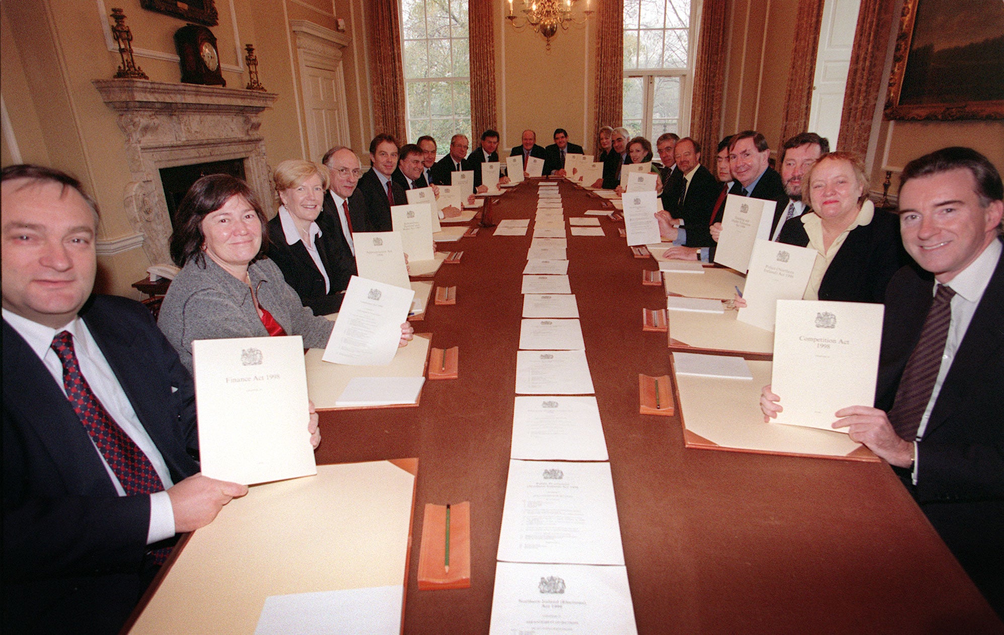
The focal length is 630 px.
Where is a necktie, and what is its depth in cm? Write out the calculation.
Position in the image: (108, 431)
Endpoints: (53, 339), (169, 552)
Apparent span = √((169 - 53)² + (552 - 339)²) = 243 px
Real span ≈ 46.6 cm
Depth = focal length × real span / apparent span = 630 × 46.6 / 243 = 120.8 cm
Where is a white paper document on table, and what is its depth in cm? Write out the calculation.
Position in the image: (252, 409)
Endpoints: (242, 339), (264, 481)
Apparent span = √((264 - 242)² + (481 - 339)²) = 144 px
Real span ≈ 25.9 cm
Depth = focal length × real span / apparent span = 630 × 25.9 / 144 = 113.3 cm
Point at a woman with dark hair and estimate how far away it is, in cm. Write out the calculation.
Position in the image: (230, 274)
Endpoints: (184, 198), (308, 347)
Apparent span = √((308 - 184)² + (347 - 198)²) = 194 px
Real span ≈ 49.8 cm
Depth = focal length × real span / apparent span = 630 × 49.8 / 194 = 161.7 cm
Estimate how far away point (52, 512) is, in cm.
104.0
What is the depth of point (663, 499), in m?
1.138
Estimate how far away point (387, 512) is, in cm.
111.2
